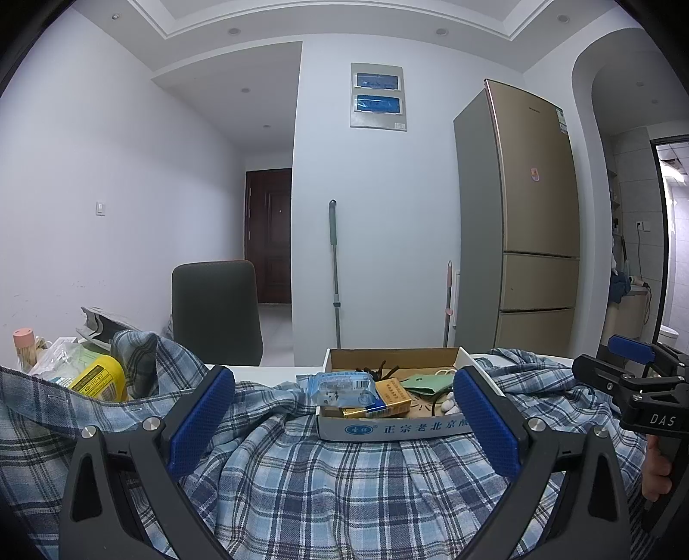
Is the spot at pixel (296, 133) or the spot at pixel (487, 222) the nearer one?
[A] the spot at pixel (296, 133)
[B] the spot at pixel (487, 222)
Answer: B
Which of the two, the spot at pixel (536, 365) or the spot at pixel (137, 229), is further from the camera?
[A] the spot at pixel (137, 229)
[B] the spot at pixel (536, 365)
Answer: A
Which is farther from the spot the photo was taken from, the spot at pixel (437, 481) or the spot at pixel (210, 492)?
[A] the spot at pixel (437, 481)
[B] the spot at pixel (210, 492)
Answer: A
